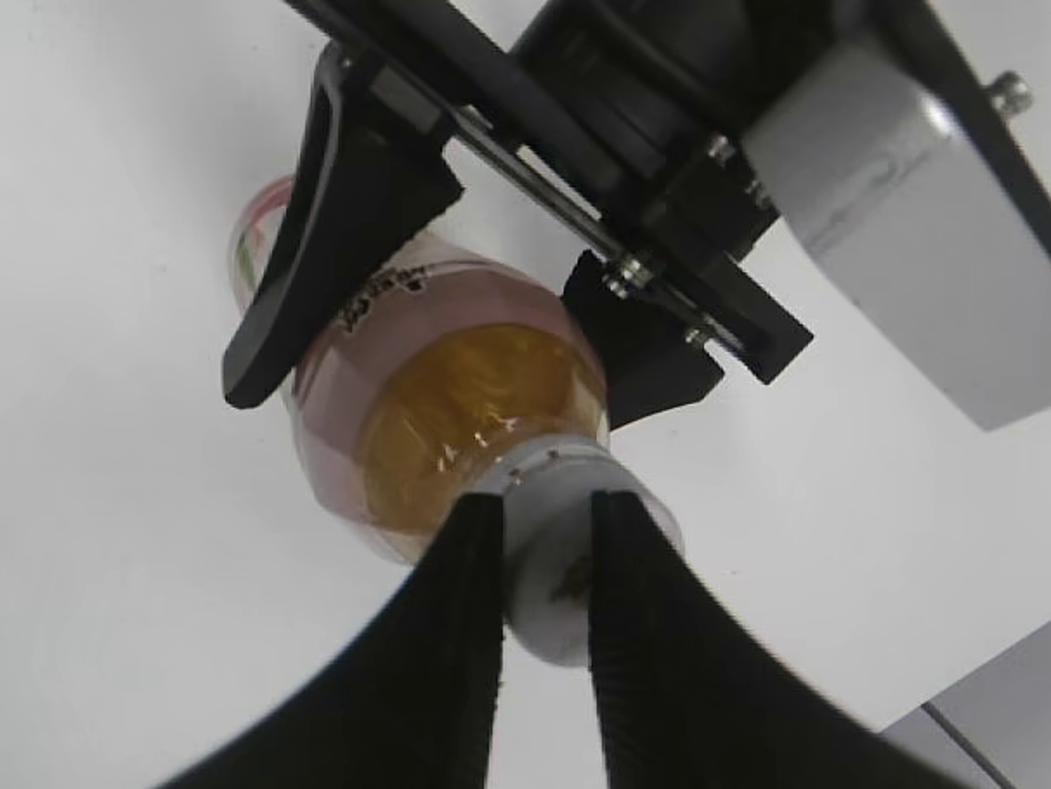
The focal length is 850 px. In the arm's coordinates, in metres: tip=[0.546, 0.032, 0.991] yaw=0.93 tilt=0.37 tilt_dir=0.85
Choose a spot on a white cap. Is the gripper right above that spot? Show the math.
White cap: at (557, 574)
Going straight down, the gripper lands at: (550, 563)
Error right in the image ≈ -0.002 m
Error up in the image ≈ 0.005 m
Image right, in the arm's axes = (cos(yaw), sin(yaw)) = (cos(0.93), sin(0.93)) = (0.598, 0.802)
Image up, in the arm's axes = (-sin(yaw), cos(yaw)) = (-0.802, 0.598)
Move = error right · image right + error up · image up = -0.002 · (0.598, 0.802) + 0.005 · (-0.802, 0.598) = (-0.005, 0.001) m
Target = tip + move = (0.546, 0.032) + (-0.005, 0.001) = (0.541, 0.033) m
Length of the move = √((-0.005)² + 0.001²) = 0.005 m
Lined up (within 0.02 m)? 0.005 < 0.02, so yes
